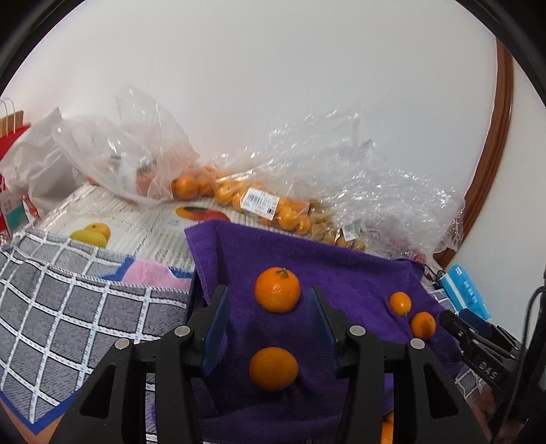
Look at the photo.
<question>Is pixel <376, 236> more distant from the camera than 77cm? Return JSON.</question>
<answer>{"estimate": false}</answer>
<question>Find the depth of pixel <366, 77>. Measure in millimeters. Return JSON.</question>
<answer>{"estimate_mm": 293}</answer>
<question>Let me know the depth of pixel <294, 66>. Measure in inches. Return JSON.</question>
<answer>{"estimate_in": 11.2}</answer>
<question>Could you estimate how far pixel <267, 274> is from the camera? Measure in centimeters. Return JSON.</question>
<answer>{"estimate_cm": 18.7}</answer>
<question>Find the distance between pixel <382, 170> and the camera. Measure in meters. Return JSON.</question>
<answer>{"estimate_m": 0.324}</answer>
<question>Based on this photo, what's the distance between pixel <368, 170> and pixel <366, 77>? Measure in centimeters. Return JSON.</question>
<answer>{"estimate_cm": 20.2}</answer>
